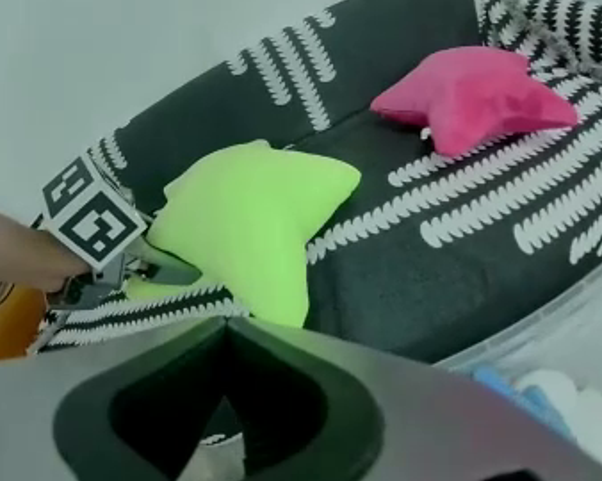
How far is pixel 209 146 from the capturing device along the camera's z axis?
2.203 ft

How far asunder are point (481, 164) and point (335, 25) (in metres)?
0.479

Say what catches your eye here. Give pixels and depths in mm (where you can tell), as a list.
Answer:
- black-and-white sofa (520, 205)
- pink star pillow (471, 98): 376 mm

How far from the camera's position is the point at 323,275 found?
0.432 m

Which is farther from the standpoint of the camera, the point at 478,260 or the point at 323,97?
the point at 323,97

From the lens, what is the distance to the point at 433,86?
0.415 m

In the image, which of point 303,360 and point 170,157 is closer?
point 303,360

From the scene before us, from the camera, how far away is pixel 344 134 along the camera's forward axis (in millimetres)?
634

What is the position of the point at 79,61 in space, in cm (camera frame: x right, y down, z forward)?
(-70.8, -57.7, 56.4)

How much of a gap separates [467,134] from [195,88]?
0.622 meters

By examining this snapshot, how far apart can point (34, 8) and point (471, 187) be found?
1.330 meters

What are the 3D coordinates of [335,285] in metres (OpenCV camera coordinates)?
(0.052, 0.068, 0.419)

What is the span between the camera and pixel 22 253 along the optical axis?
163mm

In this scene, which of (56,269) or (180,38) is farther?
(180,38)

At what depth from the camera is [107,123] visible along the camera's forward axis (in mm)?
717

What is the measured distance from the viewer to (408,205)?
0.432 metres

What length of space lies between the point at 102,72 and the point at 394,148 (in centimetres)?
90.2

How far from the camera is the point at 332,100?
654 mm
